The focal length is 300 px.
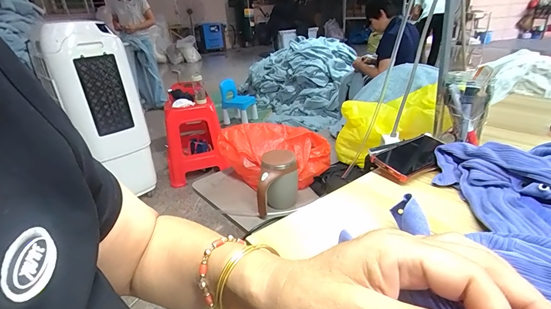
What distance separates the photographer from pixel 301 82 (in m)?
2.90

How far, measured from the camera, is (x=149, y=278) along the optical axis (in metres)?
0.28

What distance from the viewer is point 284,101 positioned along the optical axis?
2.89 metres

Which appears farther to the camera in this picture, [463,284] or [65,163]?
[65,163]

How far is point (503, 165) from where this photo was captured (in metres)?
0.45

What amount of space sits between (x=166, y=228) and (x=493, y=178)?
1.541 feet

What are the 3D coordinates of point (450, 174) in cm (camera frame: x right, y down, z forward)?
(28.9, 3.4, 49.8)

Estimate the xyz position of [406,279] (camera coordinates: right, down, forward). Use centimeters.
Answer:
(6.5, 6.2, 15.0)

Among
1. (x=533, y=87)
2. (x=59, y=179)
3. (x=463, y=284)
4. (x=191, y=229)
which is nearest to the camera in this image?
(x=463, y=284)

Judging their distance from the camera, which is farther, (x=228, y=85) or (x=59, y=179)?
(x=228, y=85)

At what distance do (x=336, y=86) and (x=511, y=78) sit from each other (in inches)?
47.87

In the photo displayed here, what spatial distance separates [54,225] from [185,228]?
0.15 metres

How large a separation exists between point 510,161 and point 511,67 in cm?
212.8

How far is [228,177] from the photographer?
930 mm

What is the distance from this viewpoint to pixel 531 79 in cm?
200.6

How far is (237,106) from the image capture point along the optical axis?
2.73 m

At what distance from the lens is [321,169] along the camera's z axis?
0.89 m

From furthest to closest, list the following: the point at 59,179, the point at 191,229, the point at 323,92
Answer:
the point at 323,92 → the point at 191,229 → the point at 59,179

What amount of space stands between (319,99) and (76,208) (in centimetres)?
258.5

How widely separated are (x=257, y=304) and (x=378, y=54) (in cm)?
227.4

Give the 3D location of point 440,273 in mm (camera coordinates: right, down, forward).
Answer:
(79, 57, 144)

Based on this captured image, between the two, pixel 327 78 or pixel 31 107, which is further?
pixel 327 78

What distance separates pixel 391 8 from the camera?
1.98m
